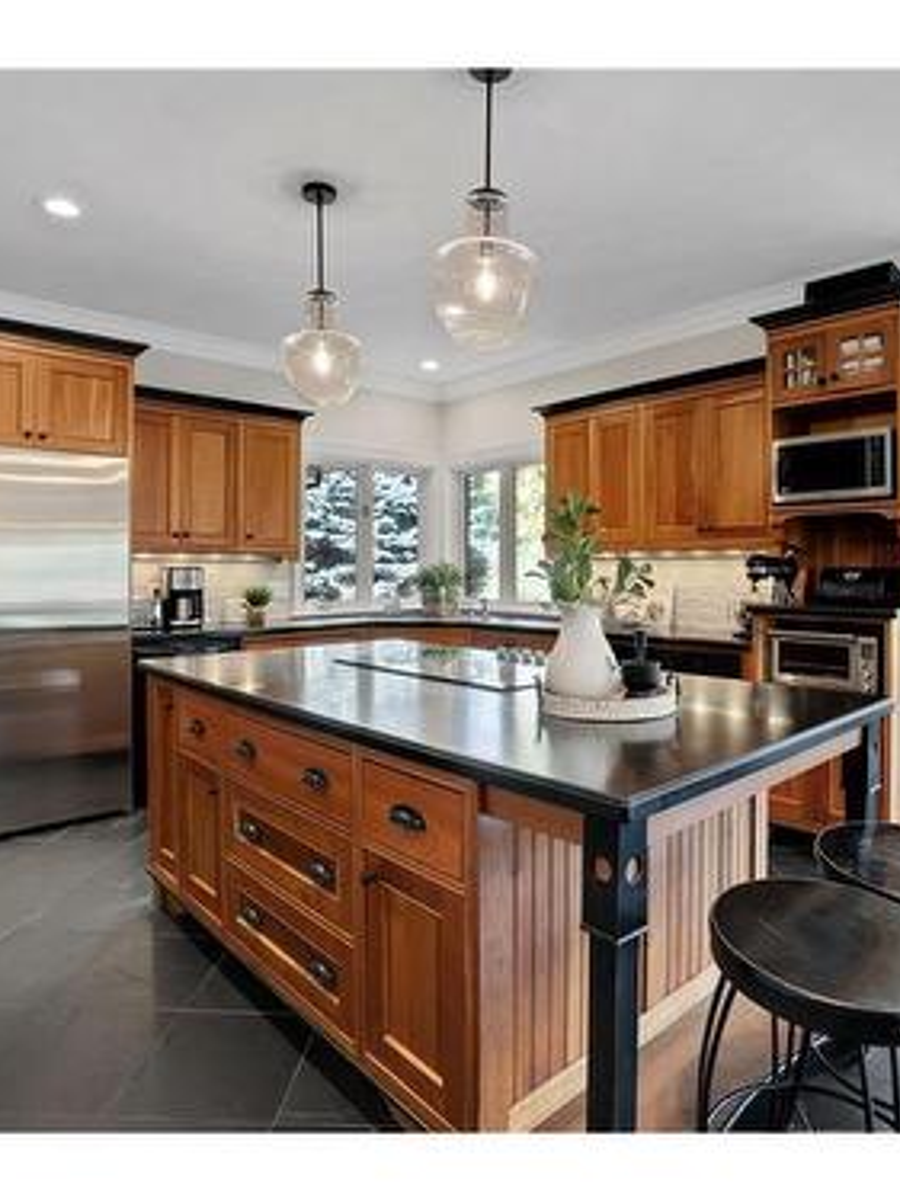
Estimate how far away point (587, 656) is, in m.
1.934
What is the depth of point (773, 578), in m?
4.068
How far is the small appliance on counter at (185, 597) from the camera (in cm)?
477.3
